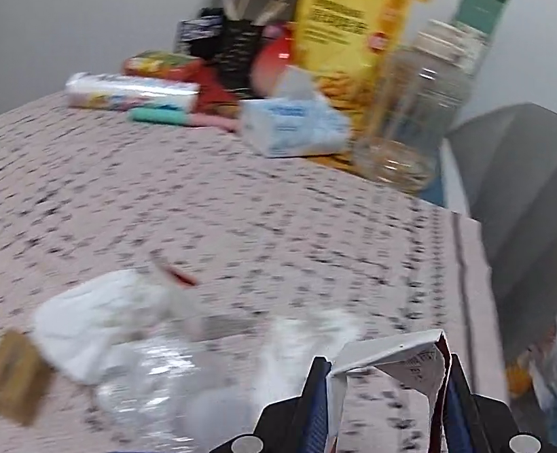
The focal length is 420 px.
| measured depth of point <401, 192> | 54.2 centimeters |
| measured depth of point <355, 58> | 64.9 centimeters |
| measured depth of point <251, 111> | 53.9 centimeters |
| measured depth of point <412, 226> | 47.0 centimeters |
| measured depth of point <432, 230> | 47.0 centimeters |
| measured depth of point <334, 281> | 35.1 centimeters |
